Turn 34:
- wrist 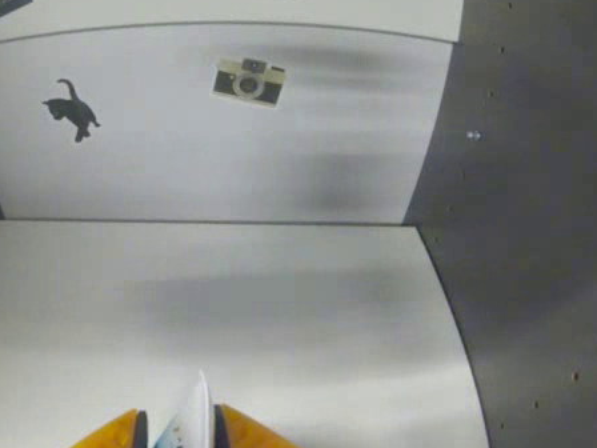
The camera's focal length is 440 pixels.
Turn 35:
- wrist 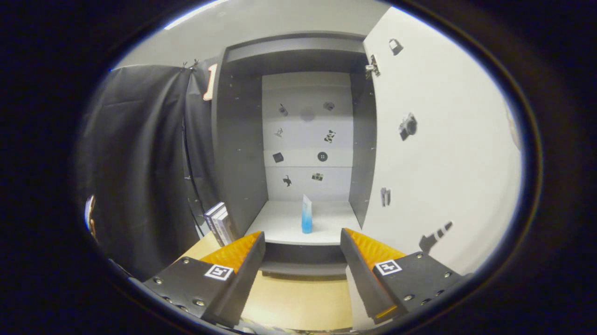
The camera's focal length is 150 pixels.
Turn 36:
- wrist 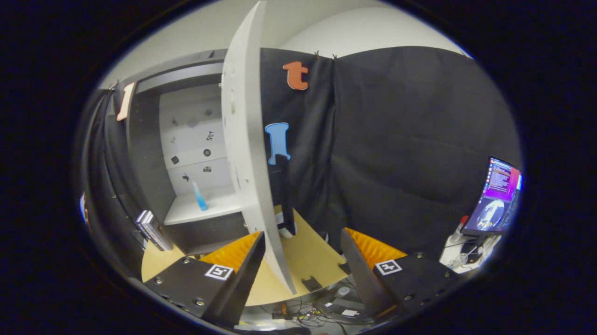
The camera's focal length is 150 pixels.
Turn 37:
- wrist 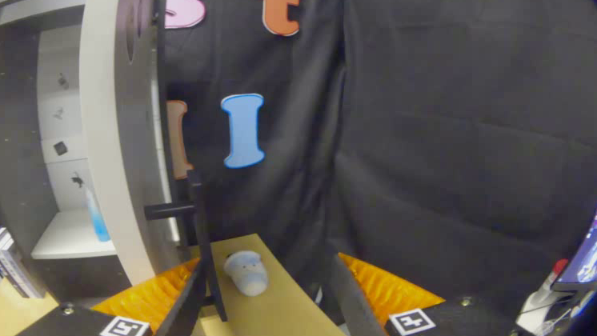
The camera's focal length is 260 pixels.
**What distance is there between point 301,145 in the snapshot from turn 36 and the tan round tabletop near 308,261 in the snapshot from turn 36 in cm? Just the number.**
83.6

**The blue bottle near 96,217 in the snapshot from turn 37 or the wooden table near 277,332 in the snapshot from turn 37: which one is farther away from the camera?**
wooden table

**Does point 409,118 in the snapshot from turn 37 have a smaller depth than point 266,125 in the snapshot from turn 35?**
no

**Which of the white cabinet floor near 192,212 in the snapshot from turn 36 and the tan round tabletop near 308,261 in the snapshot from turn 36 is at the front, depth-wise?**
white cabinet floor

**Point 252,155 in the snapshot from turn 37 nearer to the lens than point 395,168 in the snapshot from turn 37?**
no

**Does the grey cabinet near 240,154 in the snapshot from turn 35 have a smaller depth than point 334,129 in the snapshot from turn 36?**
yes

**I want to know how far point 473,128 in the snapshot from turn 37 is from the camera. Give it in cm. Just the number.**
61.2

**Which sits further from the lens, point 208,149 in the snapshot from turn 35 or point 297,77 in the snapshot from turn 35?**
point 208,149 in the snapshot from turn 35

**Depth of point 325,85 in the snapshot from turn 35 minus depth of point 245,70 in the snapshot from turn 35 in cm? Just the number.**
15.5

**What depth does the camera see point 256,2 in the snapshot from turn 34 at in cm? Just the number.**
23.4

